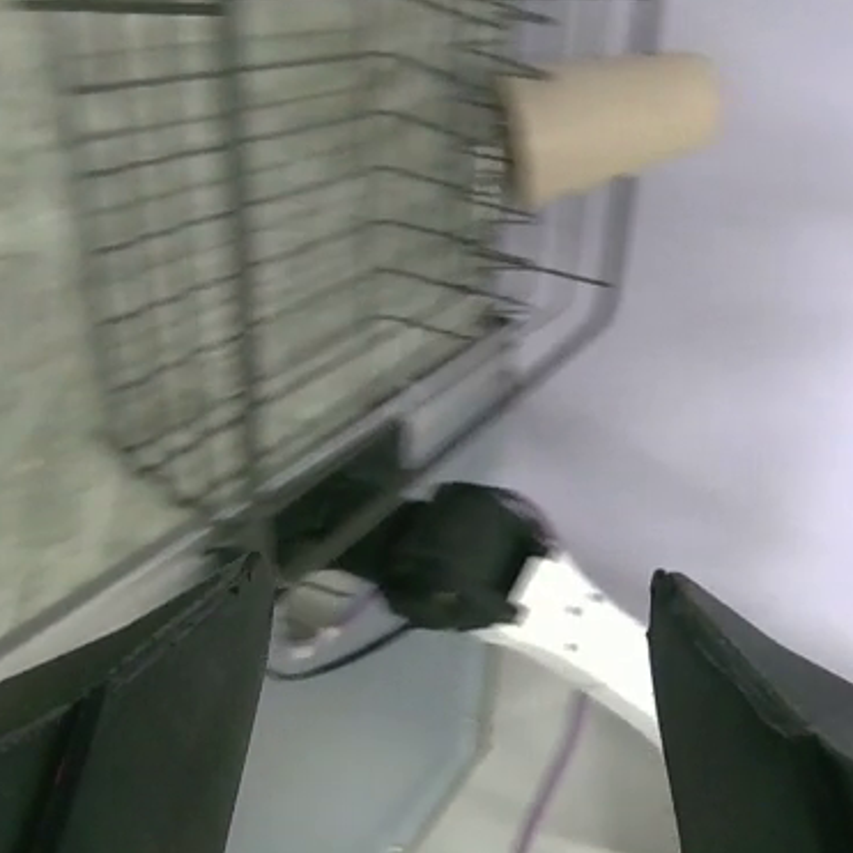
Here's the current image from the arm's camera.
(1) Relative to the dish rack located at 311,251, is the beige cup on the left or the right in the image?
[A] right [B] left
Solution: A
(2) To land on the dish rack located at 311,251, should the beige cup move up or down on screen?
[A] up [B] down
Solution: B
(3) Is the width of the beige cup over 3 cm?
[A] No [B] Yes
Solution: B
